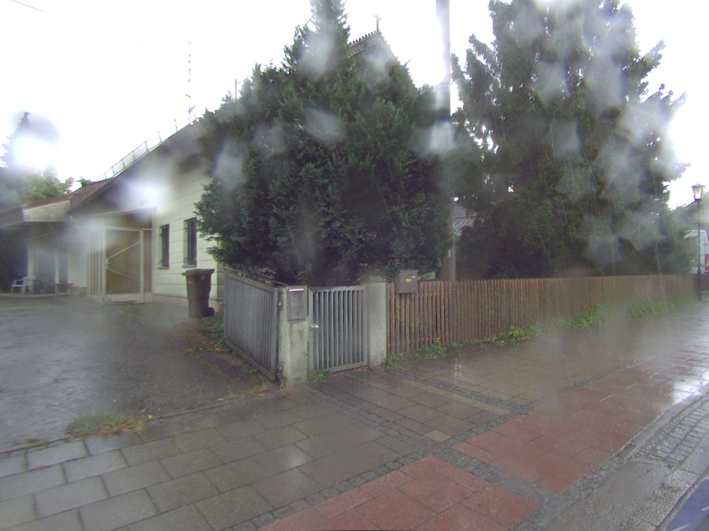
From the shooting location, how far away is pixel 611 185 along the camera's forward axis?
37.0 ft

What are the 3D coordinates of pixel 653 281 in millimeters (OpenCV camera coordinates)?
(8816, 445, 12724)

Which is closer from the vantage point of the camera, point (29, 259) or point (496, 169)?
point (496, 169)

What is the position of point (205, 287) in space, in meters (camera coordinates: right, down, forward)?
(-2.91, 0.42, 8.71)

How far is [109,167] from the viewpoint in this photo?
44.3 feet

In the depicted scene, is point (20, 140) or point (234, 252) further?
point (20, 140)

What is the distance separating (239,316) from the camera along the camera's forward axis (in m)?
5.98

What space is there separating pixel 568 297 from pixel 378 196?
579 centimetres

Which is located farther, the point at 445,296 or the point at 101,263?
the point at 101,263

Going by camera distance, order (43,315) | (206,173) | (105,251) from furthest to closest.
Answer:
(105,251) → (43,315) → (206,173)

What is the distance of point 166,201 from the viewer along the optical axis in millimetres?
12103

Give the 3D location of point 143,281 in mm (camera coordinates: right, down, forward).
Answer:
(-5944, 434, 12590)

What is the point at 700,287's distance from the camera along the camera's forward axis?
15970 mm

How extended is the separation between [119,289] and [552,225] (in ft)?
38.3

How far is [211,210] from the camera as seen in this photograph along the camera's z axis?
6.77 meters

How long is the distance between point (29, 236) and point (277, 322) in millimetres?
24135

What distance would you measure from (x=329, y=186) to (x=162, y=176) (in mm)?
8601

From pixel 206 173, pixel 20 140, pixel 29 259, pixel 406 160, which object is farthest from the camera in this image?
pixel 20 140

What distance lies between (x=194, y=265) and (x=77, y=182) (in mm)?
20001

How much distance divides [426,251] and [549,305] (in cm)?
354

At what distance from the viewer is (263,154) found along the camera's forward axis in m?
5.88

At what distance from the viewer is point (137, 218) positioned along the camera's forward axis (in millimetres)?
12613

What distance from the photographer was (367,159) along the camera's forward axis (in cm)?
547
